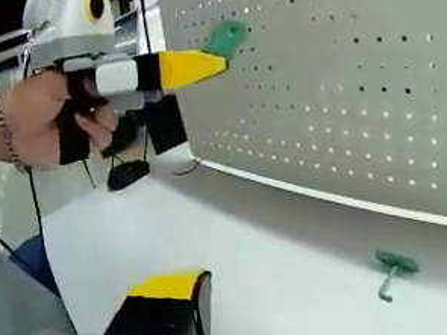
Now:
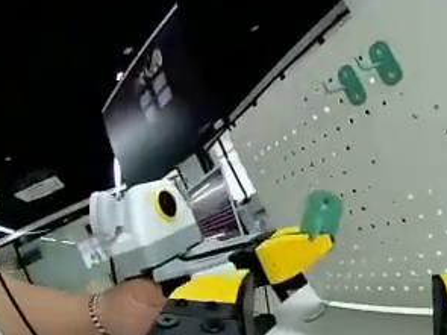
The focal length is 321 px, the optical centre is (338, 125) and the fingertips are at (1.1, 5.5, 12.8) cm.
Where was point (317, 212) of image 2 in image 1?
[221, 38]
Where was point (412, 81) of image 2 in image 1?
out of view
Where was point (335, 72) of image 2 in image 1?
out of view
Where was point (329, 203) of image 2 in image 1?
[235, 32]
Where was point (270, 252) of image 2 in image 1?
[170, 58]
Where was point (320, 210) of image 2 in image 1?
[224, 36]
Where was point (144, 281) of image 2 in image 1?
[54, 74]
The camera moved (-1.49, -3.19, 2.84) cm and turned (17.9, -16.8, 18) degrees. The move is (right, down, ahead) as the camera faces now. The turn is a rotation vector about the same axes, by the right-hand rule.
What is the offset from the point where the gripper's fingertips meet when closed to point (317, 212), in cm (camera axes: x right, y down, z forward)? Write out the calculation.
Match in image 1: (221, 38)
Lens distortion: too large to triangulate
Depth by eye ≈ 20.7 cm
Right of the camera ≈ -1.4 cm
Down from the camera ≈ 5.8 cm
From the fingertips = (right, down, depth) − fingertips = (-1.4, 5.8, 20.7) − (1.1, 5.5, 12.8) = (-2.5, 0.3, 7.9) cm
Between the fingers? no
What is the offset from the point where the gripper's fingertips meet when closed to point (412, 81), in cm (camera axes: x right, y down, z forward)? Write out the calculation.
Match in image 1: out of view, so can't triangulate
Depth by eye ≈ 29.5 cm
Right of the camera ≈ 7.0 cm
Down from the camera ≈ -4.2 cm
From the fingertips = (right, down, depth) − fingertips = (7.0, -4.2, 29.5) − (1.1, 5.5, 12.8) = (5.9, -9.7, 16.7) cm
Between the fingers? no
